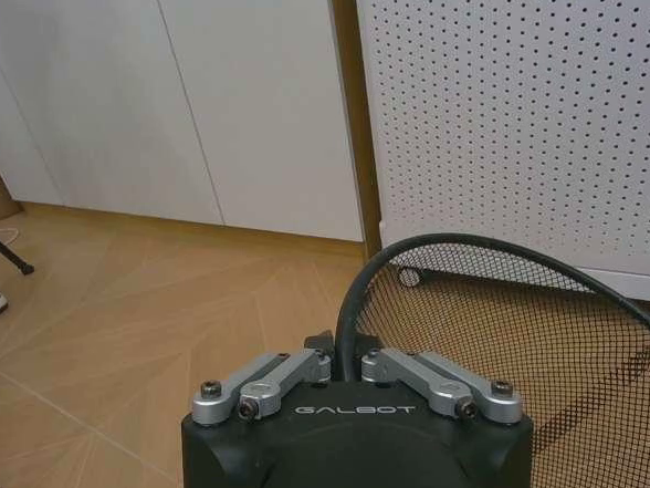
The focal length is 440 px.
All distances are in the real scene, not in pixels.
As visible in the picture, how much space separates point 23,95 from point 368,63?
3.801 ft

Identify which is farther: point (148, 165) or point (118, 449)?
point (148, 165)

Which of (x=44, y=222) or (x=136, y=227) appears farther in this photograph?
(x=44, y=222)

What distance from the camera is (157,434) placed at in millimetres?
643

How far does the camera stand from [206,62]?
0.883 meters

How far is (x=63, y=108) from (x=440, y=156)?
42.85 inches

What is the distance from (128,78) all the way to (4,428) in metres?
0.769

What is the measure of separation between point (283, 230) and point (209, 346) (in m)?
0.316

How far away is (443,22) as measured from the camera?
23.77 inches

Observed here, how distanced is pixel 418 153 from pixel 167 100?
611mm

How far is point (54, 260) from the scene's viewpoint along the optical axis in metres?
1.290

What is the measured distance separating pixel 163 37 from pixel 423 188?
25.03 inches

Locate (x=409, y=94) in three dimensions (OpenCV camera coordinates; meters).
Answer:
(0.131, -0.232, 0.678)

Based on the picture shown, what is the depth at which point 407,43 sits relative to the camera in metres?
0.642

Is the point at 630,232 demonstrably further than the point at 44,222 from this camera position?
No

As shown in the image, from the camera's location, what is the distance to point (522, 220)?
2.238 ft

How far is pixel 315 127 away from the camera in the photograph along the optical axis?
828 millimetres

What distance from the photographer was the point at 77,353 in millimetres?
857

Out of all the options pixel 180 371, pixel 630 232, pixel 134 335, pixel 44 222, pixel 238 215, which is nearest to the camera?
pixel 630 232

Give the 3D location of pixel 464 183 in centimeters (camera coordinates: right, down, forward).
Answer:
(22.3, -9.7, 70.0)

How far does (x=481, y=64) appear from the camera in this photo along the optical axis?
1.990ft

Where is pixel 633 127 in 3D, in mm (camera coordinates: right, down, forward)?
(392, -147, 554)

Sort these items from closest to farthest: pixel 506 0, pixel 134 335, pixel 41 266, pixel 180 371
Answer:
pixel 506 0 < pixel 180 371 < pixel 134 335 < pixel 41 266
